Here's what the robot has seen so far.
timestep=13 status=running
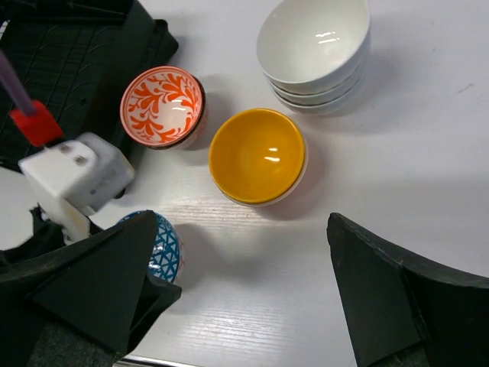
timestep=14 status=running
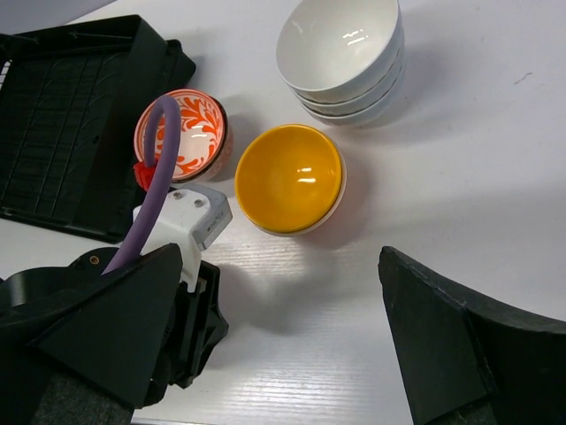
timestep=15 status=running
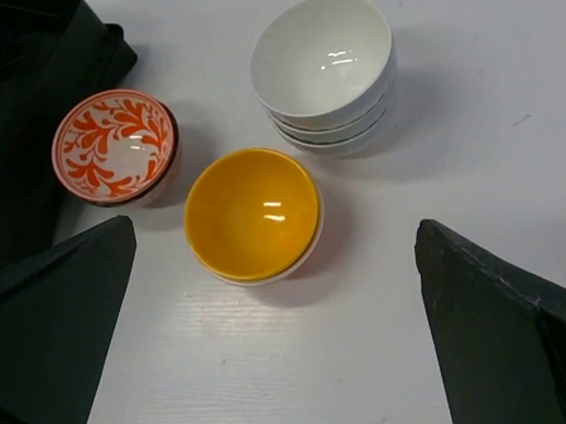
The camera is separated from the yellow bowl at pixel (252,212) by four hundred thirty-seven millimetres.
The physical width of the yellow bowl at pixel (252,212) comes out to one hundred eleven millimetres.
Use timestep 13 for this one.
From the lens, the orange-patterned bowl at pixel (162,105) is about four hundred forty-one millimetres away.
